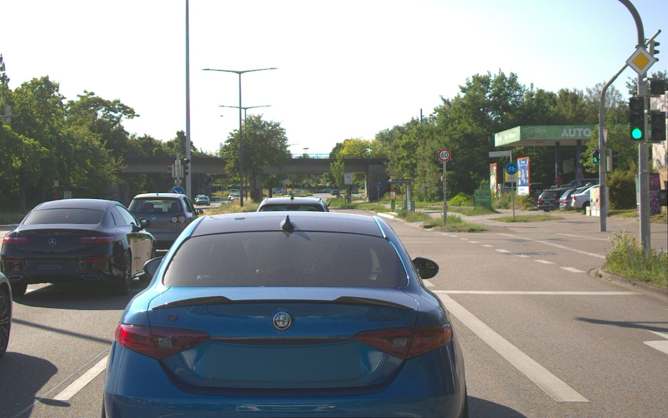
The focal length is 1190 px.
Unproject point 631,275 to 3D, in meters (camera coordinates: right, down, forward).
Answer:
(5.28, 1.24, 21.03)

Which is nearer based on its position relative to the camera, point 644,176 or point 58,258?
point 58,258

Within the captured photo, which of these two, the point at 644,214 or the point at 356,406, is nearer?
the point at 356,406

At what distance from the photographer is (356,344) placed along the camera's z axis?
17.4ft

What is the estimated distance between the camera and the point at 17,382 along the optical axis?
9612 millimetres

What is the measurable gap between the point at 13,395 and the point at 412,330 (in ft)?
15.1

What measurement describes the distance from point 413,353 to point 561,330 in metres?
8.84

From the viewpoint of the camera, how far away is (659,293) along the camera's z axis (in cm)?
1882

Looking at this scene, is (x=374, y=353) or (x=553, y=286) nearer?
(x=374, y=353)

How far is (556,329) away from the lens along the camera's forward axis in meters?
14.0

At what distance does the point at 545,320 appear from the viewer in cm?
1487

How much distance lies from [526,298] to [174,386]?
13.2 meters

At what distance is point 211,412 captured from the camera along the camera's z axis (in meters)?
5.30

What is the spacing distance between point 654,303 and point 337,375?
42.1 feet

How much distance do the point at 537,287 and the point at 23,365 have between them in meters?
11.2

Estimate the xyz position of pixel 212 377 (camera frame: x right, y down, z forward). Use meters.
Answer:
(-0.53, 0.76, 5.32)

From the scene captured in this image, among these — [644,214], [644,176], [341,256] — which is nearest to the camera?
[341,256]

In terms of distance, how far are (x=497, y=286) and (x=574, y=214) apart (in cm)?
3972

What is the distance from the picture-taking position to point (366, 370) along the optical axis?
5.34m

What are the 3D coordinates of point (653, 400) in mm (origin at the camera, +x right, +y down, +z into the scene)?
(2440, 1473, 9049)

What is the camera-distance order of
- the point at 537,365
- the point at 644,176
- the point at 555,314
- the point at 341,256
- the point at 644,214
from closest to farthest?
the point at 341,256 → the point at 537,365 → the point at 555,314 → the point at 644,214 → the point at 644,176

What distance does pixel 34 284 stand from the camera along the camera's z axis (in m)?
16.8

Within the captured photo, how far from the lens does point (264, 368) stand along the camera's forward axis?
17.1 feet
